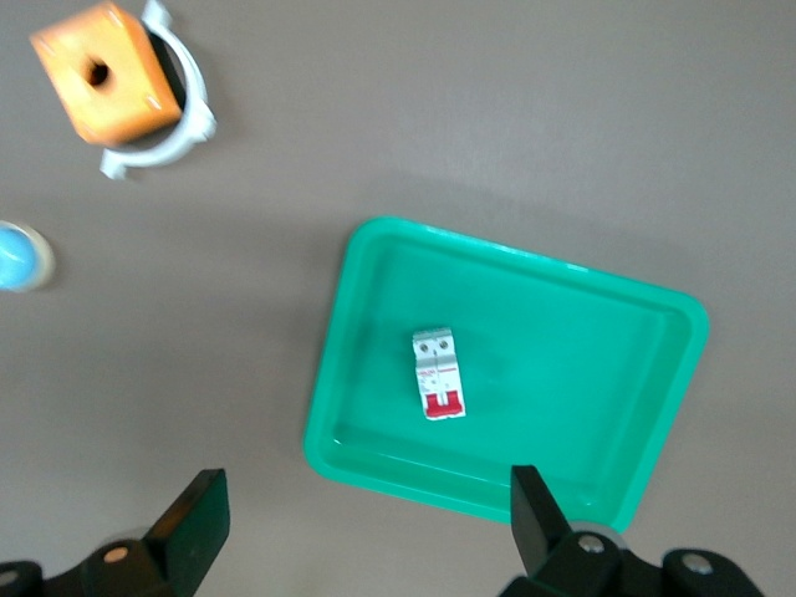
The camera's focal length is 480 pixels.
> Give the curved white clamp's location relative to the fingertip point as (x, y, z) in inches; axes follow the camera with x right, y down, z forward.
(-6.7, -8.3, 10.1)
